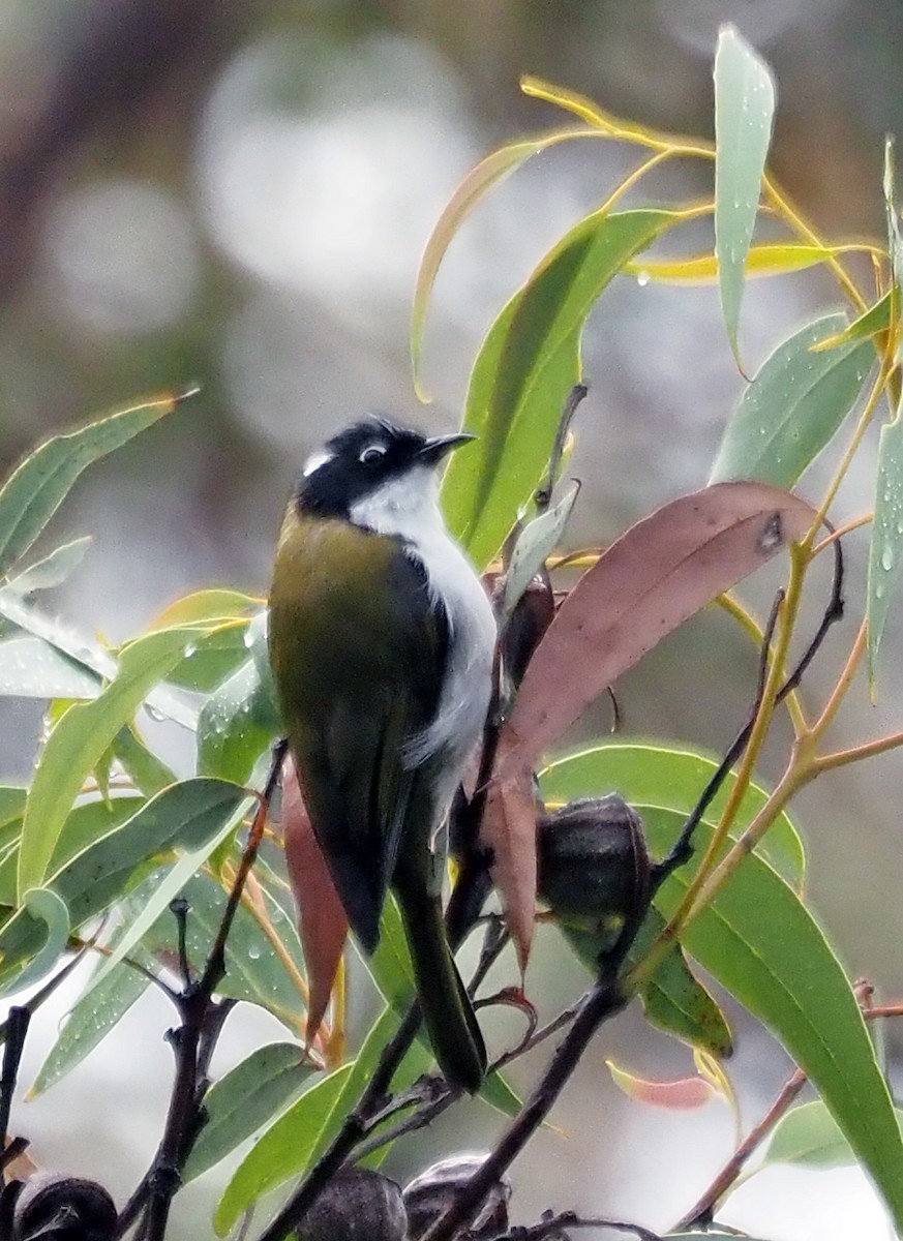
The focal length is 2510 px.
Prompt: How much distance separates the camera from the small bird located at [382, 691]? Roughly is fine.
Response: 0.56 m

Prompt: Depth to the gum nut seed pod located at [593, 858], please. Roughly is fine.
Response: 0.44 m

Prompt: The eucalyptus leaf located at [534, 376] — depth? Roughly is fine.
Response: 0.50 m

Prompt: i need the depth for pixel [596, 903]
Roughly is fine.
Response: 0.44 m

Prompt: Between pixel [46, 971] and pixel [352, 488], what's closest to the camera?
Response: pixel [46, 971]

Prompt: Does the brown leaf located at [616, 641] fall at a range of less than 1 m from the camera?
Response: yes

